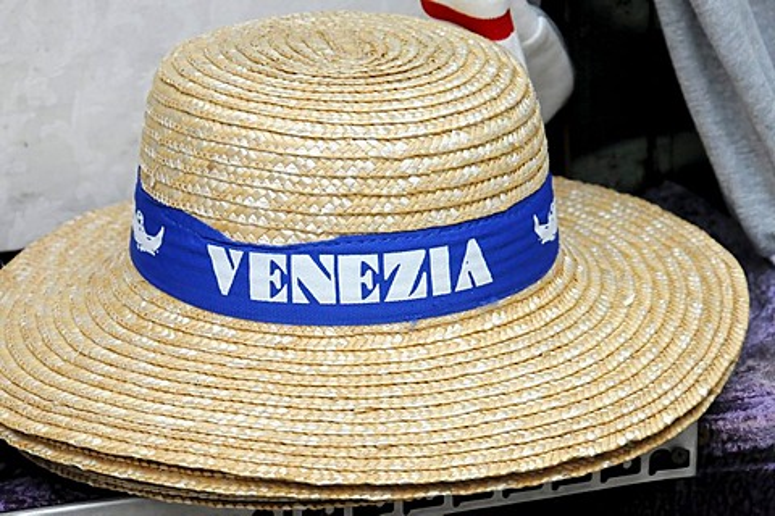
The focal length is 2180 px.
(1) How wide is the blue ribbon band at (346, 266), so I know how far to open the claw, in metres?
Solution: Around 0.039 m.
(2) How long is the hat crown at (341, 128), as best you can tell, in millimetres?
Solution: Around 176 mm.
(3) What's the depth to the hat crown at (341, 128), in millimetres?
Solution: Around 948 mm.
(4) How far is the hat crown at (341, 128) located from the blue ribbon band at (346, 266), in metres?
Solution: Around 0.061 m.
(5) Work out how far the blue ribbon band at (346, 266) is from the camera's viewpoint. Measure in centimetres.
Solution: Around 95.4 cm.
